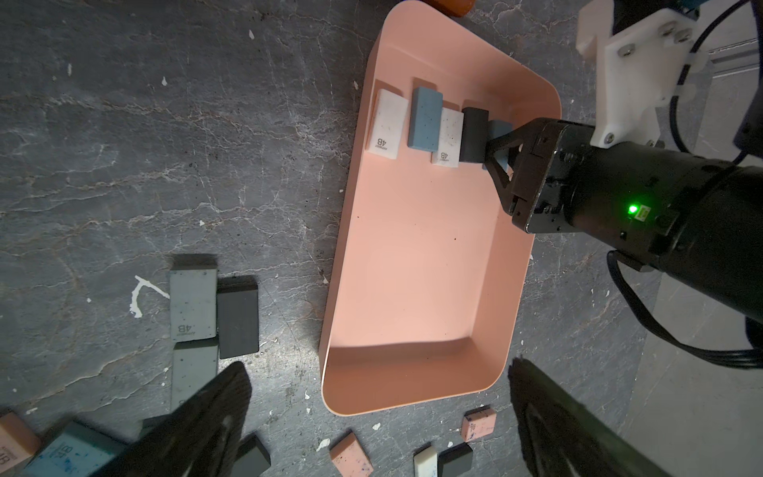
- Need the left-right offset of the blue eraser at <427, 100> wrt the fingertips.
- 0.038 m to the right.
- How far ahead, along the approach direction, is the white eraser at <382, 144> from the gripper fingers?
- 0.147 m.
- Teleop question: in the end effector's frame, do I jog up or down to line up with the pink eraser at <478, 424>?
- Down.
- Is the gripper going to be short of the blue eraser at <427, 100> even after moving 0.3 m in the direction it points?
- No.
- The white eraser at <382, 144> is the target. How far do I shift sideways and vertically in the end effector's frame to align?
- 0.002 m to the right, 0.049 m up.
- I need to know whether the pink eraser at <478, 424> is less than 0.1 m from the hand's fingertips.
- No.
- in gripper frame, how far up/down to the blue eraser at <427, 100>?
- 0.077 m up.
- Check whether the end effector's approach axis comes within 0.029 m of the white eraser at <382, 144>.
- No.
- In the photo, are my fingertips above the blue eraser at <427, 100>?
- No.
